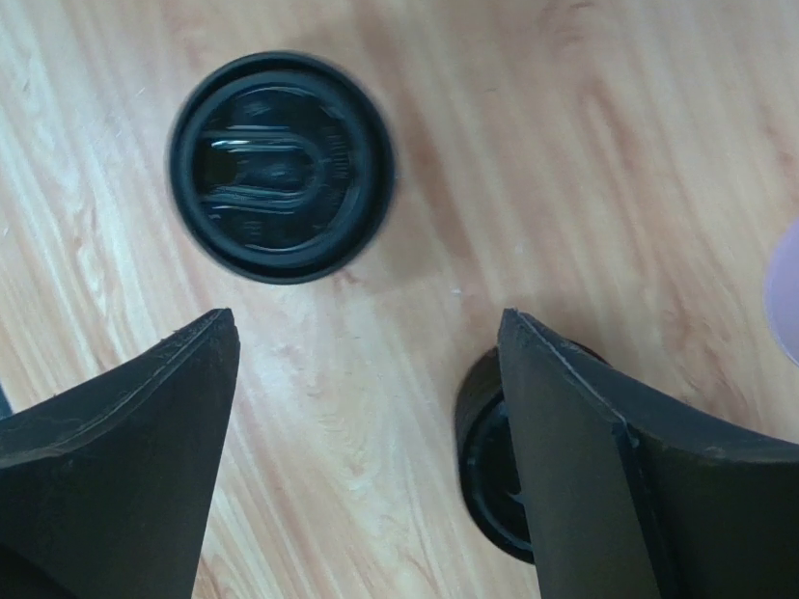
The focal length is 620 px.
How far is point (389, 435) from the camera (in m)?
0.344
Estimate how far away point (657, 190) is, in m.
0.327
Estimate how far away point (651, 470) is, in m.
0.067
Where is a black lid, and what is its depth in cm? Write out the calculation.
Location: (280, 138)
Edge pixels: (199, 86), (361, 248)
Size in the image = sqrt((361 - 199)^2 + (248 - 86)^2) = 229 px
Physical size ≈ 8.5 cm
Distance from the camera = focal length * physical size / size in the image = 620 * 8.5 / 229 = 23.0 cm
